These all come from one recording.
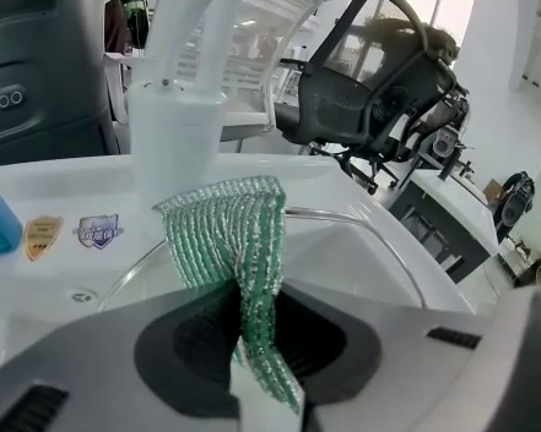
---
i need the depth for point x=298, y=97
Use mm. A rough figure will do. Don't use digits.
Five hundred seventy-four millimetres
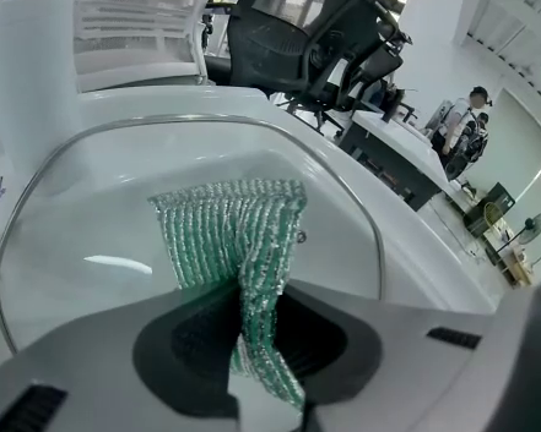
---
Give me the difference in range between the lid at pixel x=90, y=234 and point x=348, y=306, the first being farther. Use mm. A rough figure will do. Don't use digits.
Twenty-six millimetres
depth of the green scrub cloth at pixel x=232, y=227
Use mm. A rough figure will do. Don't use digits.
Ninety-six millimetres
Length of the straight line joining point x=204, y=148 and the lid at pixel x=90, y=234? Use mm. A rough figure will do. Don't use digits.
One hundred eighteen millimetres
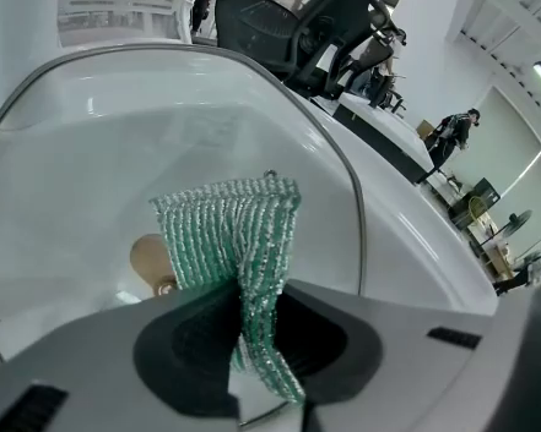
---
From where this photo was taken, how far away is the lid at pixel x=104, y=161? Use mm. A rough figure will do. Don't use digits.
One hundred six millimetres
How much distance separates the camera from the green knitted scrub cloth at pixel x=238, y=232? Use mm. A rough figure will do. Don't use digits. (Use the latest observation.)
Ninety-five millimetres
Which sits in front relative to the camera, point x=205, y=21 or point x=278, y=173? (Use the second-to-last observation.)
Point x=278, y=173
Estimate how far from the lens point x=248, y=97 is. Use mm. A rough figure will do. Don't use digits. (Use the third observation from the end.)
Five hundred fifty-two millimetres
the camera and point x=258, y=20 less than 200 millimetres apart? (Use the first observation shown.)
Nope
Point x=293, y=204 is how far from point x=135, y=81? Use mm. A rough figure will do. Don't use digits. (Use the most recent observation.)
One hundred seventy-four millimetres
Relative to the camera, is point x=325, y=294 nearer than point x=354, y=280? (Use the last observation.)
Yep
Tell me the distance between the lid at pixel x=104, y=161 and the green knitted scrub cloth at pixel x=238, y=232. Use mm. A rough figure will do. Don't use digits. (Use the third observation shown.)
One hundred twenty-two millimetres
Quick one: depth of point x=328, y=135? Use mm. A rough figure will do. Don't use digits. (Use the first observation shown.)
Six hundred sixty-four millimetres
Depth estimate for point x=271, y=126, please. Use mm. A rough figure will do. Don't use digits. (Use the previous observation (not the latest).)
Two hundred twelve millimetres
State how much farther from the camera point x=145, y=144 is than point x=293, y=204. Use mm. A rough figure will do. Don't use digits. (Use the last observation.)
Thirty millimetres
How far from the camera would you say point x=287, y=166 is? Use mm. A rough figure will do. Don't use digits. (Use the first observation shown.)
Two hundred forty-eight millimetres
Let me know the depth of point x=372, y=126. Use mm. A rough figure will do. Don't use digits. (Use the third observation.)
Five hundred seventy-four millimetres
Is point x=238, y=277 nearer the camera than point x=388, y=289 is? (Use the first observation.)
Yep
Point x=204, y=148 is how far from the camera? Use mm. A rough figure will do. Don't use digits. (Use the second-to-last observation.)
One hundred fifty-two millimetres
